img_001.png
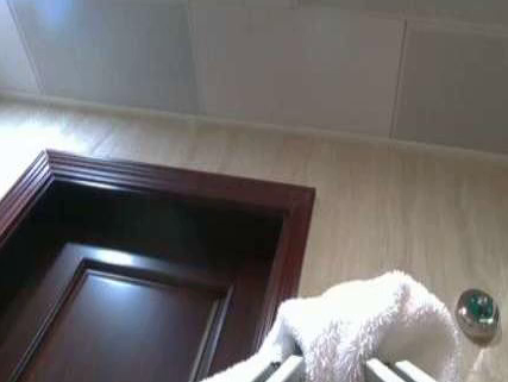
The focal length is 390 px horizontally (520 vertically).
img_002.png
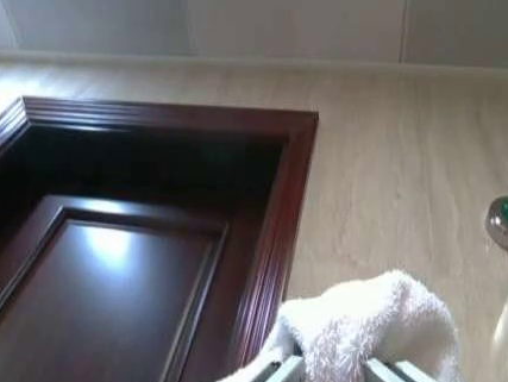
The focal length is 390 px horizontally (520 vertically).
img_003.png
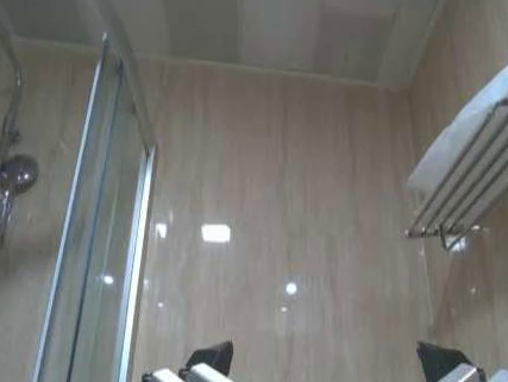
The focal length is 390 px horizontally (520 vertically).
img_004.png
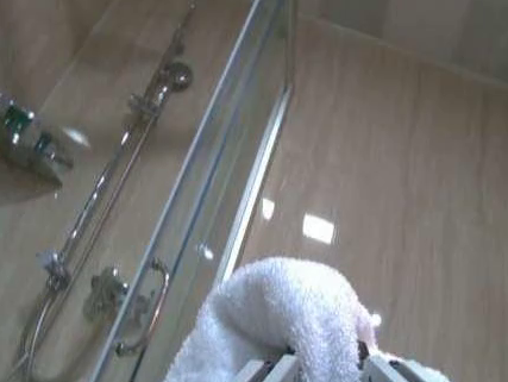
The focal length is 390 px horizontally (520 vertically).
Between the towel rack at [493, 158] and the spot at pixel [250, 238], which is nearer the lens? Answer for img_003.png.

The towel rack at [493, 158]

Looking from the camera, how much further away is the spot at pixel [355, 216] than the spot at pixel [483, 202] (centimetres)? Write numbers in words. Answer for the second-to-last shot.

Forty-five centimetres

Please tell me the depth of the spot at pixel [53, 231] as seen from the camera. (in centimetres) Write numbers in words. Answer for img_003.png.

One hundred forty-three centimetres

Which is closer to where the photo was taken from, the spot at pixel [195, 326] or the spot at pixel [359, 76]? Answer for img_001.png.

The spot at pixel [195, 326]

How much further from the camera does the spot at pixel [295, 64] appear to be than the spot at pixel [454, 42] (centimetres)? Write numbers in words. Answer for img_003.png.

Thirty-six centimetres

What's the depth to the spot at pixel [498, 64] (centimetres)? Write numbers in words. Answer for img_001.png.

One hundred centimetres

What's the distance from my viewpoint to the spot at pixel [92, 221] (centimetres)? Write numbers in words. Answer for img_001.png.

One hundred twenty-three centimetres

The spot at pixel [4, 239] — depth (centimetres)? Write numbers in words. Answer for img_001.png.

One hundred eight centimetres

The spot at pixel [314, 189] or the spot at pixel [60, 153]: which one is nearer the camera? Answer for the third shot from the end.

The spot at pixel [314, 189]

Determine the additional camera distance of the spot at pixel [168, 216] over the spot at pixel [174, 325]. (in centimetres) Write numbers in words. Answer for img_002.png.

Twenty-one centimetres

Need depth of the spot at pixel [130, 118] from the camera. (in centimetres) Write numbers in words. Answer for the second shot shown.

One hundred five centimetres

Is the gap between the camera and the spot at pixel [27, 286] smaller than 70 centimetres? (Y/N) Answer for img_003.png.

N

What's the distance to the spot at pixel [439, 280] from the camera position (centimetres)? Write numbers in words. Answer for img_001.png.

Eighty-seven centimetres

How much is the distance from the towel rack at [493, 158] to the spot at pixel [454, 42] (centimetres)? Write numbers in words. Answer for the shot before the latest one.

Fifty-four centimetres

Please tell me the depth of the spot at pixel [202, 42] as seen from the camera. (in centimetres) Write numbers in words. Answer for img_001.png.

One hundred twenty-four centimetres

